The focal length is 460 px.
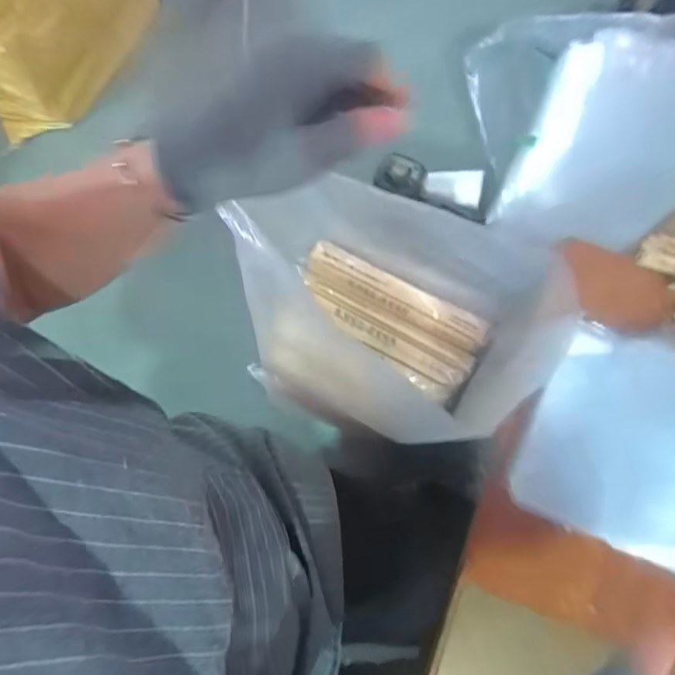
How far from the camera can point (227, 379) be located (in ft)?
3.15

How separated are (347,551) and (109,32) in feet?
4.57

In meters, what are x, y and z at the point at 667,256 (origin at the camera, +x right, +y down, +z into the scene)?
(0.337, -0.081, 0.478)

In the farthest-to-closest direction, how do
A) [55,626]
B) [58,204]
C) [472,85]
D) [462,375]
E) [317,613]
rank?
[472,85]
[462,375]
[317,613]
[58,204]
[55,626]

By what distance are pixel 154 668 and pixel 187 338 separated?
811 millimetres

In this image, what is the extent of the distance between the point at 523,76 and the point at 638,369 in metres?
0.82

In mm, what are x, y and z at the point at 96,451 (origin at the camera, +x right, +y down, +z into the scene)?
(-114, 55, 213)

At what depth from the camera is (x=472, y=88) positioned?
3.414 ft

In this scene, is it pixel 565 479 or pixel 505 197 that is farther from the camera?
pixel 505 197

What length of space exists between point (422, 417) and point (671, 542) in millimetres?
263

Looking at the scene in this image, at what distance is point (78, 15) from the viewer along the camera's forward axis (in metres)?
1.13

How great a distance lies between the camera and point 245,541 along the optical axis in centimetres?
36.2

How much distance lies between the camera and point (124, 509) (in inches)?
8.26

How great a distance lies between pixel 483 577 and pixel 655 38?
2.906 ft

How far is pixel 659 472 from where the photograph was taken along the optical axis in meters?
0.40

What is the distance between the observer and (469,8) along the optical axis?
167.2 centimetres

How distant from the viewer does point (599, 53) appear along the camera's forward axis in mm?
800

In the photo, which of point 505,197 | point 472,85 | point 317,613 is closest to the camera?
point 317,613

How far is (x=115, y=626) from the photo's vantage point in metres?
0.19

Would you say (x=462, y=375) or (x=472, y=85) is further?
(x=472, y=85)

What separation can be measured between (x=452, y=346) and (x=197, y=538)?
395 millimetres

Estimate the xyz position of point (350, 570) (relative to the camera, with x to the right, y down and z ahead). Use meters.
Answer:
(0.016, 0.304, 0.578)

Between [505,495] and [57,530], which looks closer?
[57,530]
